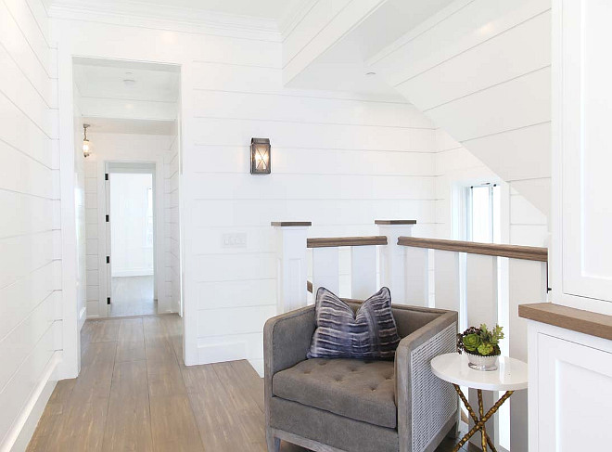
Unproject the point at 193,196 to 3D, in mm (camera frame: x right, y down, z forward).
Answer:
(-941, -248, 4117)

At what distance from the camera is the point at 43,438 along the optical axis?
282cm

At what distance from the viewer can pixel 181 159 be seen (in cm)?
441

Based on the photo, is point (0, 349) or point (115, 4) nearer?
point (0, 349)

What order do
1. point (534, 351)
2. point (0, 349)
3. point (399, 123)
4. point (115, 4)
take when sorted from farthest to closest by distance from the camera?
1. point (399, 123)
2. point (115, 4)
3. point (0, 349)
4. point (534, 351)

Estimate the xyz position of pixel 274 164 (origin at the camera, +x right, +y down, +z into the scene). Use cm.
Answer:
(-28, -54, 438)

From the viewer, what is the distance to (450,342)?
2592 millimetres

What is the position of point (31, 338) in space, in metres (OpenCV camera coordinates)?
(-1.66, 0.68, 2.97)

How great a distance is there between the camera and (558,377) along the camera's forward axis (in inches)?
51.7

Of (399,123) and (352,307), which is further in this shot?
(399,123)

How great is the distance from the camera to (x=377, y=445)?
2.16 m

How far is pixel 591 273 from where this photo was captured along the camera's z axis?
1.27 meters

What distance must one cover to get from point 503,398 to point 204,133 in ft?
10.0

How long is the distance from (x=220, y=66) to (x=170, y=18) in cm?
54

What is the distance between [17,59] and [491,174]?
3.53 meters

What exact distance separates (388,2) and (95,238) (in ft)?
17.6

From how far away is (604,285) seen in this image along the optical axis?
1241mm

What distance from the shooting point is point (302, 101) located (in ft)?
14.6

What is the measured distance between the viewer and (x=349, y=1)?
10.1 ft

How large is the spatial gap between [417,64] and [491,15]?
0.73 metres

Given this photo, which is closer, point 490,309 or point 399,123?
point 490,309

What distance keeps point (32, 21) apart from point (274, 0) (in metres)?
1.71

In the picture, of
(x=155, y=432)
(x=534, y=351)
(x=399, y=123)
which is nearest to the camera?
(x=534, y=351)
